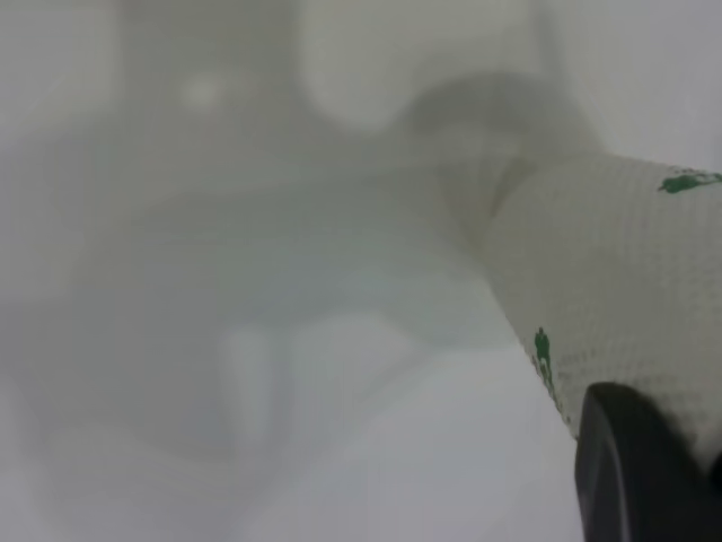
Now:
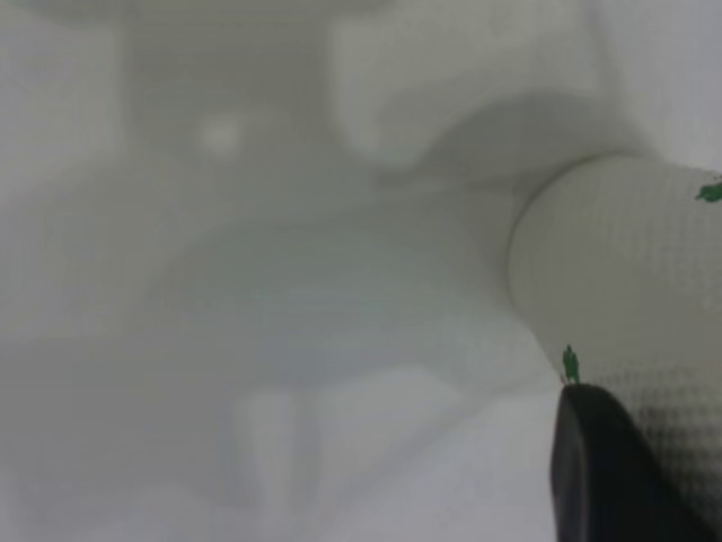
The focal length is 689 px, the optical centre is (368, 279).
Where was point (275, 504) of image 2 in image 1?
[290, 417]
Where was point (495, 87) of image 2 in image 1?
[502, 52]
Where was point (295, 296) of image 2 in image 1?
[317, 230]
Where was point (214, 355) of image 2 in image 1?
[245, 278]
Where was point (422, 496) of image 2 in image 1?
[419, 419]
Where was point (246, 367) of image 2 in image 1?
[271, 291]
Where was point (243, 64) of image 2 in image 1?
[284, 20]
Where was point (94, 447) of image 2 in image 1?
[136, 354]
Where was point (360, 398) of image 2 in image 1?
[369, 326]
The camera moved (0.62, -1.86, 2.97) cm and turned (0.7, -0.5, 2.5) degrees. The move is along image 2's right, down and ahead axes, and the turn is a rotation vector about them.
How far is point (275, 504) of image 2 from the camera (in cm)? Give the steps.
Same point in image 1: (290, 417)
Lens distortion: small
Without the rotation = (290, 417) rotated by (-0.7, 0.5, -2.5) degrees = (302, 429)
Disparity in y = 429 − 504 = -75 px
Pixels from centre = 429 − 279 = 150 px
Depth = (focal length × move down − pixels from centre × move ahead) ÷ disparity = (689 × (-1.86) − 150 × 2.97) ÷ (-75) = (-1281.54 − 445.5) ÷ (-75) = -1727.04 ÷ (-75) = 23.0 cm
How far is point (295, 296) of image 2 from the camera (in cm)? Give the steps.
Same point in image 1: (317, 230)
Lens distortion: small
Without the rotation = (317, 230) rotated by (-0.7, 0.5, -2.5) degrees = (321, 241)
Disparity in y = 241 − 296 = -55 px
Pixels from centre = 241 − 279 = -38 px
Depth = (focal length × move down − pixels from centre × move ahead) ÷ disparity = (689 × (-1.86) − (-38) × 2.97) ÷ (-55) = (-1281.54 − (-112.86)) ÷ (-55) = -1168.68 ÷ (-55) = 21.2 cm
